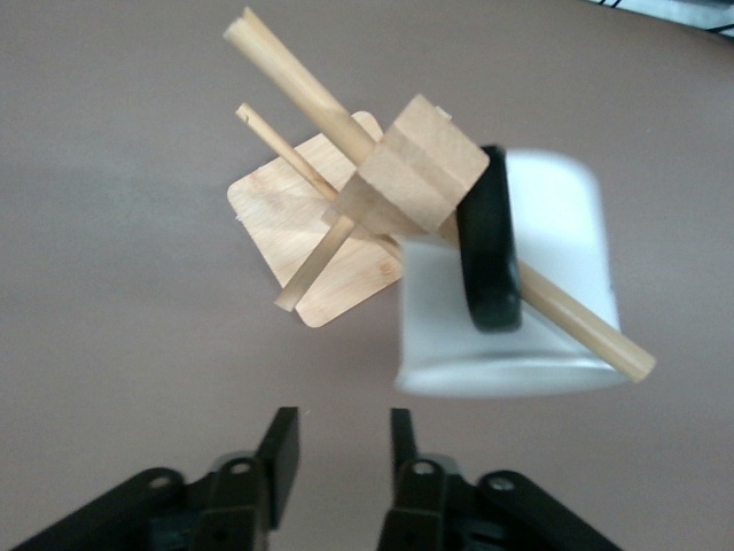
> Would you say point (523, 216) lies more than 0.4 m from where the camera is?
No
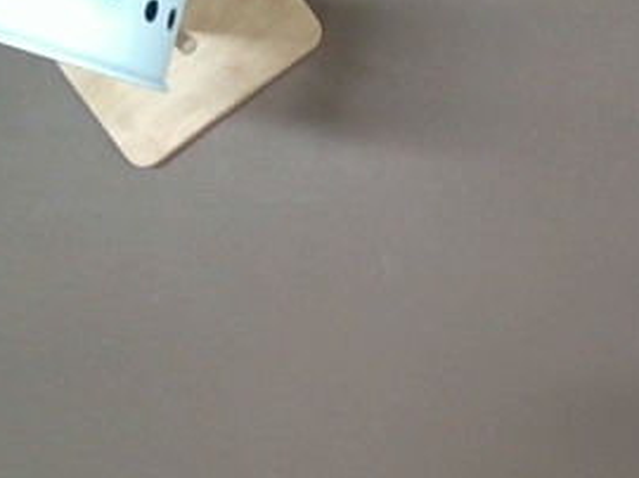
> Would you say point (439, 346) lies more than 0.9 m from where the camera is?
No
